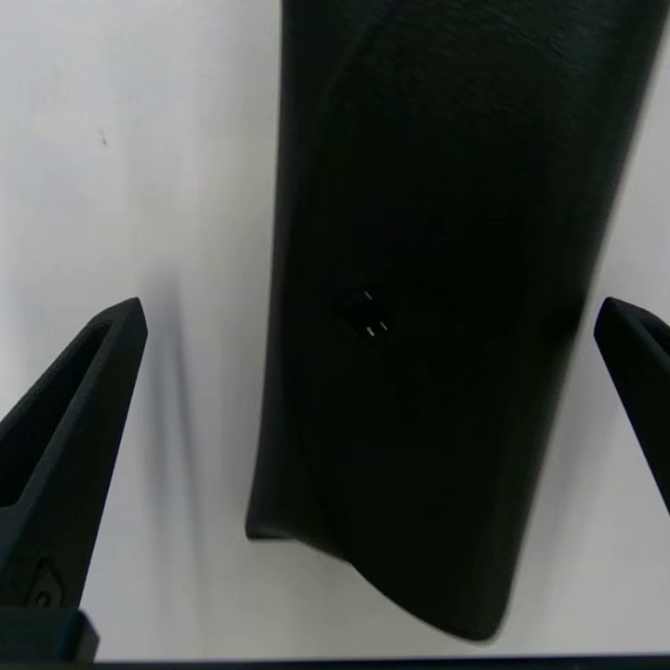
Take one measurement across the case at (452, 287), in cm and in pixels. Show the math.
Physical size ≈ 6.4 cm
Edge pixels: (275, 239), (580, 323)
Size in the image = √((580 − 275)² + (323 − 239)²) = 316 px
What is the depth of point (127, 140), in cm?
13.3
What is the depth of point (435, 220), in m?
0.109
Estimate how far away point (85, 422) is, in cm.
9.0
